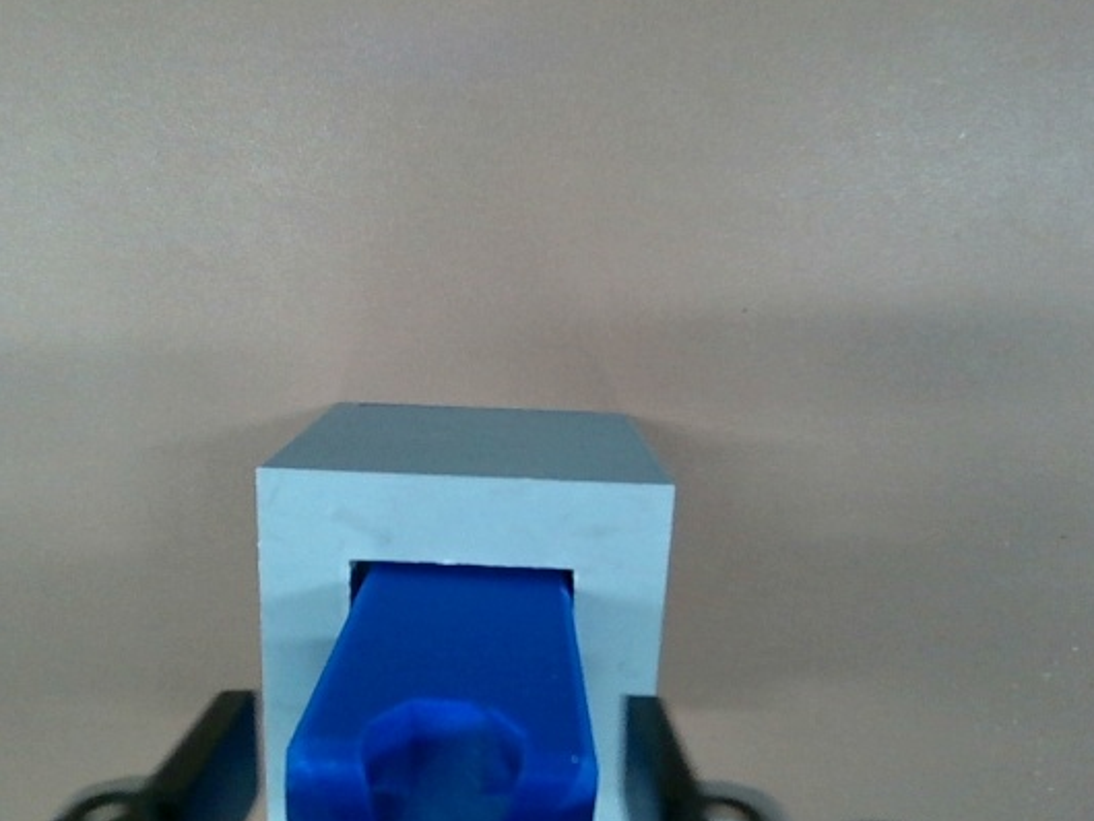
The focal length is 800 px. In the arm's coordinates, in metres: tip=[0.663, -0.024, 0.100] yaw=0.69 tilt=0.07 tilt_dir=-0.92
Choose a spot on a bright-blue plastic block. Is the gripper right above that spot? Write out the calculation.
Bright-blue plastic block: pixel (440, 753)
Spot straight below the gripper: (452, 707)
Gap right in the picture: about -0.001 m
Gap up in the picture: about 0.007 m (measured in the arm's xy plane; from this camera angle, the point appears below the landing spot)
Picture right, in the arm's axes = (cos(yaw), sin(yaw)) = (cos(0.69), sin(0.69)) = (0.771, 0.637)
Picture up, in the arm's axes = (-sin(yaw), cos(yaw)) = (-0.637, 0.771)
Move = gap right * picture right + gap up * picture up = -0.001 * (0.771, 0.637) + 0.007 * (-0.637, 0.771) = (-0.005, 0.005) m
Goal = tip + move = (0.663, -0.024) + (-0.005, 0.005) = (0.658, -0.019) m
Distance to move = sqrt((-0.005)^2 + 0.005^2) = 0.007 m
Lined up (within 0.02 m)? 0.007 < 0.02, so yes
